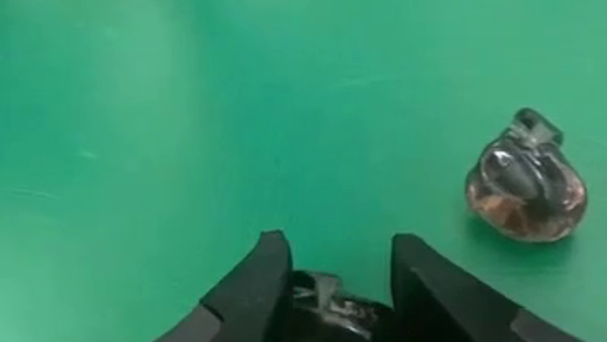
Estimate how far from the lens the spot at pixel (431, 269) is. Around 0.09 meters
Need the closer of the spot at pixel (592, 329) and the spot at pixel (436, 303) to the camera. The spot at pixel (436, 303)
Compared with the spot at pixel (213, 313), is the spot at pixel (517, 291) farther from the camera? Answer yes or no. Yes
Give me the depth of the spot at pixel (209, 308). Around 0.07 meters
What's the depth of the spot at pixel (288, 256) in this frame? Around 0.09 meters
